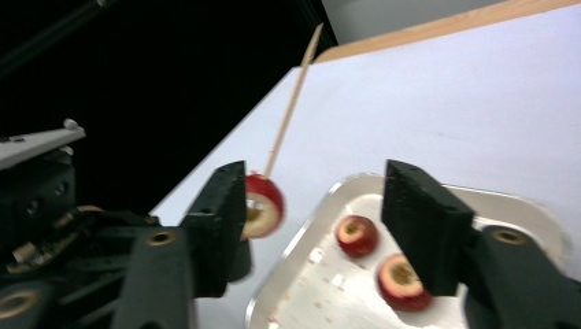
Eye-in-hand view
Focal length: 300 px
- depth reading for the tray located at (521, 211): 6.3 in.
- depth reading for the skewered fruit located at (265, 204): 5.5 in.
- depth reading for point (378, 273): 6.6 in.
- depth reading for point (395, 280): 6.4 in.
